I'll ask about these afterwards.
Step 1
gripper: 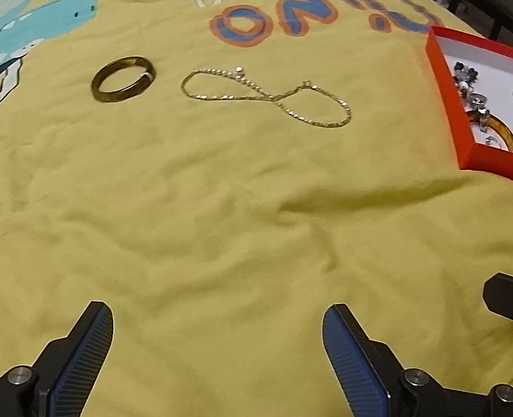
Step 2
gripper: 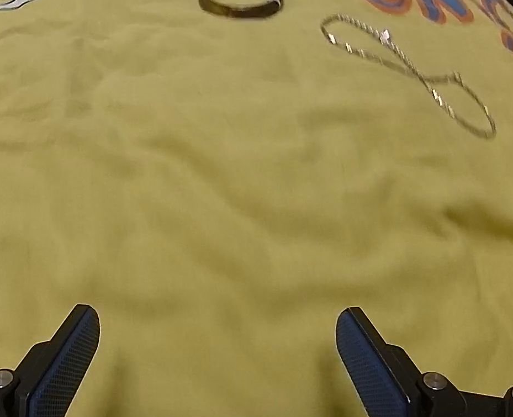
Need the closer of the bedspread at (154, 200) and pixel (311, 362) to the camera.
pixel (311, 362)
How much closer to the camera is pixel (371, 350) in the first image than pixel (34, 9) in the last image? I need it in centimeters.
17.3
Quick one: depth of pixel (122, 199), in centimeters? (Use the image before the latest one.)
25.8
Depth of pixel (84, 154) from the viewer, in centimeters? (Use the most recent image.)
18.2
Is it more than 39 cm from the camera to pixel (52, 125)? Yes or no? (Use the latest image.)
no
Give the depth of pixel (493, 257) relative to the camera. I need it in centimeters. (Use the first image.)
21.8
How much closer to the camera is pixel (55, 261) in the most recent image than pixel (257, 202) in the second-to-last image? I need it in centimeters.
9.6
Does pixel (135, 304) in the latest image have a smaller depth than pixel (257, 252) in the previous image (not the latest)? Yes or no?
yes
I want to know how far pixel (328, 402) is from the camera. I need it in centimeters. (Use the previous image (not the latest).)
17.2
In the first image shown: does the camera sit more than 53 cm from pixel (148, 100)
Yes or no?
no
